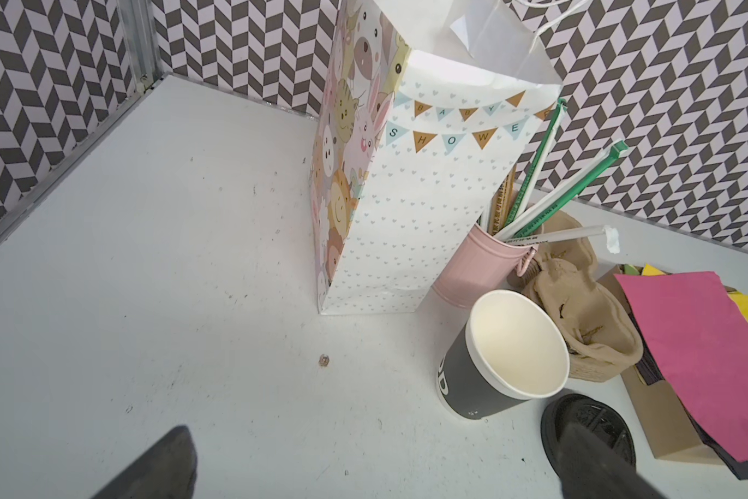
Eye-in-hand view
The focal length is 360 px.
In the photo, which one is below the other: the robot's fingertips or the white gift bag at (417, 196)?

the robot's fingertips

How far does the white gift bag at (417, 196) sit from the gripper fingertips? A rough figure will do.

approximately 21 centimeters

